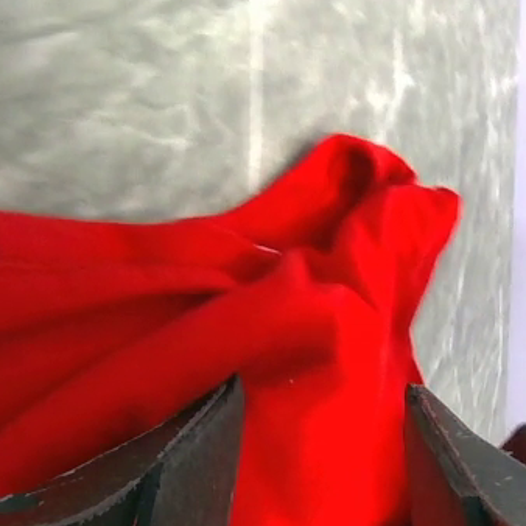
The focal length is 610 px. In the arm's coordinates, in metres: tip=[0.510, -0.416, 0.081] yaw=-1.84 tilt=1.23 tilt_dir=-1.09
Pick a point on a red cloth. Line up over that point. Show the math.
Red cloth: at (3, 369)
Spot straight below the gripper: (249, 383)
Gap right in the image: about -0.051 m
Gap up in the image: about 0.013 m
Image right, in the arm's axes = (cos(yaw), sin(yaw)) = (cos(-1.84), sin(-1.84)) = (-0.266, -0.964)
Image up, in the arm's axes = (-sin(yaw), cos(yaw)) = (0.964, -0.266)
Move = gap right * image right + gap up * image up = -0.051 * (-0.266, -0.964) + 0.013 * (0.964, -0.266) = (0.026, 0.046) m
Target = tip + move = (0.510, -0.416) + (0.026, 0.046) = (0.536, -0.370) m
Distance to move = sqrt(0.026^2 + 0.046^2) = 0.053 m
Lined up before moving (within 0.02 m)? 0.053 >= 0.02, so no
